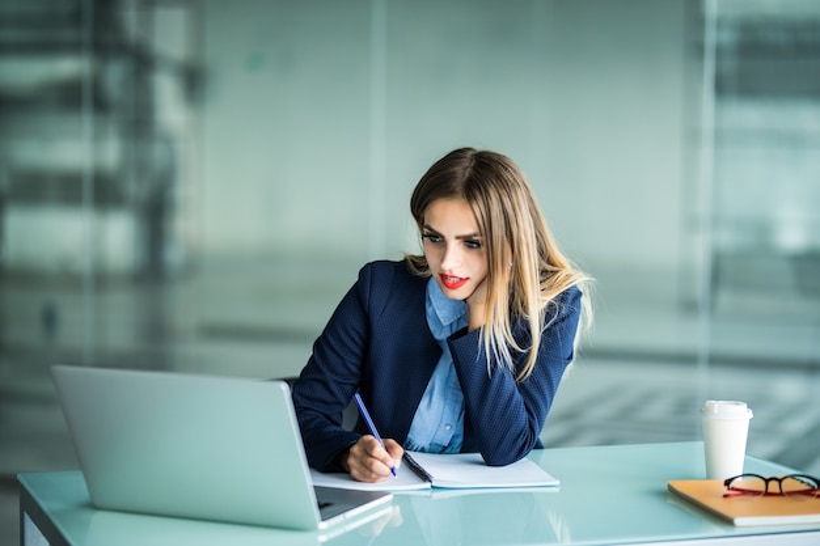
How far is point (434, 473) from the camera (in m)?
2.665
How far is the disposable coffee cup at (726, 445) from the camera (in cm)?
266.6
